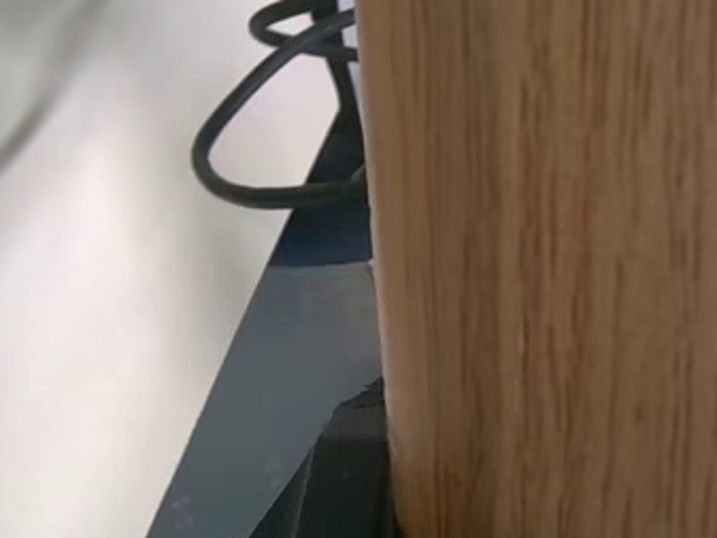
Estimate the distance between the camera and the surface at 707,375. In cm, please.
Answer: Seen from the camera, the surface at 707,375 lies at a depth of 5.6cm.
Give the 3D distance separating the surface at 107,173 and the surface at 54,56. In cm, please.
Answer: The estimated distance from the surface at 54,56 to the surface at 107,173 is 4.4cm.
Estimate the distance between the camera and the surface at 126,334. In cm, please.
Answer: The surface at 126,334 is at a depth of 32.1cm.
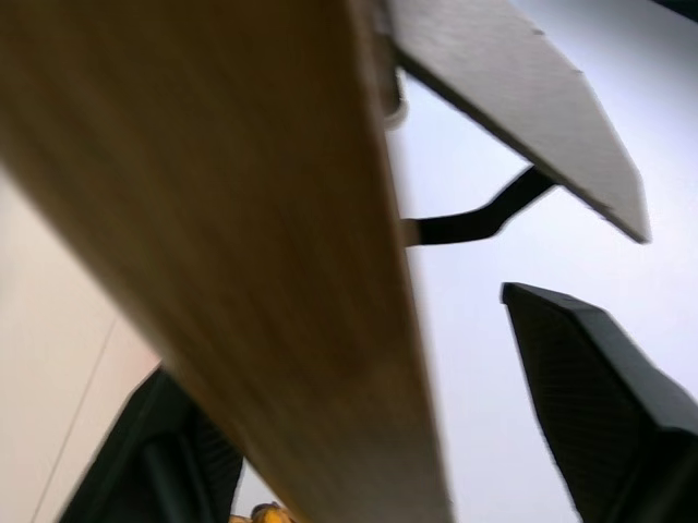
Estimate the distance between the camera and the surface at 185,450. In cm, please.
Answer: Seen from the camera, the surface at 185,450 lies at a depth of 6.5cm.
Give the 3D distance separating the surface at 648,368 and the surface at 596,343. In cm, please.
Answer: The estimated distance from the surface at 596,343 to the surface at 648,368 is 0.8cm.
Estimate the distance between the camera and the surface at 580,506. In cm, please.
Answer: The surface at 580,506 is at a depth of 7.2cm.
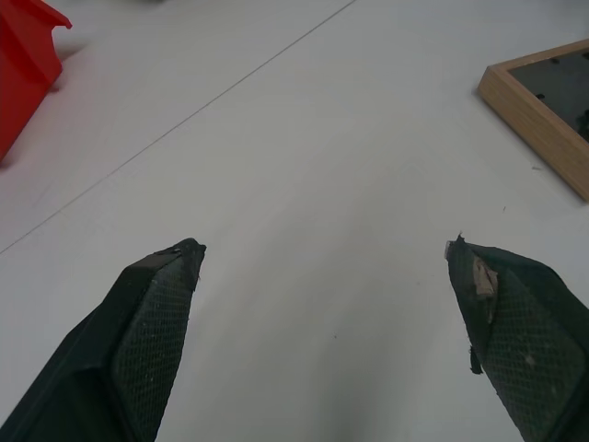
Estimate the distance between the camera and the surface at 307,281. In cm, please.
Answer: Seen from the camera, the surface at 307,281 lies at a depth of 19.6cm.
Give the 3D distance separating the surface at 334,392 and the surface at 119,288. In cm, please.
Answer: The estimated distance from the surface at 119,288 to the surface at 334,392 is 12.2cm.
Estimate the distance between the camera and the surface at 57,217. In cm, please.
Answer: The surface at 57,217 is at a depth of 24.1cm.
